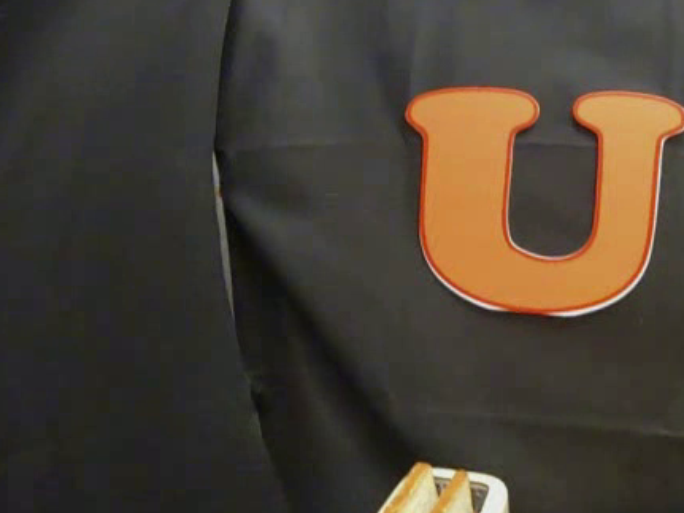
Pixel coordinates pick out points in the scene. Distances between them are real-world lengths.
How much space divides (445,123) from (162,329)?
1.428ft

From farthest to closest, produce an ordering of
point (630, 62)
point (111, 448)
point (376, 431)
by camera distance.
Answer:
1. point (376, 431)
2. point (111, 448)
3. point (630, 62)

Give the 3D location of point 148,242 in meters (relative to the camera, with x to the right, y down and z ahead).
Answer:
(-0.245, -0.031, 0.601)

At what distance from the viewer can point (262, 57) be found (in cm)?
64.0

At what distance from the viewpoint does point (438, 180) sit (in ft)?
1.88

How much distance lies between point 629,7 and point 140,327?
701 mm

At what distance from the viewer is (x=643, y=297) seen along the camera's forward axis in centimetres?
46.8

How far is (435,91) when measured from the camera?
0.57 m

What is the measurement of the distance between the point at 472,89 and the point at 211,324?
453mm

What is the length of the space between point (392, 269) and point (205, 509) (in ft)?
1.51

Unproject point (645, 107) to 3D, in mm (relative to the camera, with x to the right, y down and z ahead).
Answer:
(301, -201, 456)

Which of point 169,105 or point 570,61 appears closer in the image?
point 570,61

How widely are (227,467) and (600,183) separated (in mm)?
636

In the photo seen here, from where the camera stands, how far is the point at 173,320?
624 millimetres

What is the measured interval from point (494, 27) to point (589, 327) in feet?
1.38

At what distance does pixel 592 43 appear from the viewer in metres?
0.48

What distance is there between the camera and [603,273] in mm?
490

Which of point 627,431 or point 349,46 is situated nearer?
point 627,431

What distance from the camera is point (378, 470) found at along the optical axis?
0.67 m

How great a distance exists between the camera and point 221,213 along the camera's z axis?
68.3 cm

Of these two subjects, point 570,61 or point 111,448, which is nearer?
point 570,61

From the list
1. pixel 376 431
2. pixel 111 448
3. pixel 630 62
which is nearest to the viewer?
pixel 630 62

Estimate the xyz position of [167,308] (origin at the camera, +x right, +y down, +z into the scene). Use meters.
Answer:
(-0.227, 0.061, 0.619)
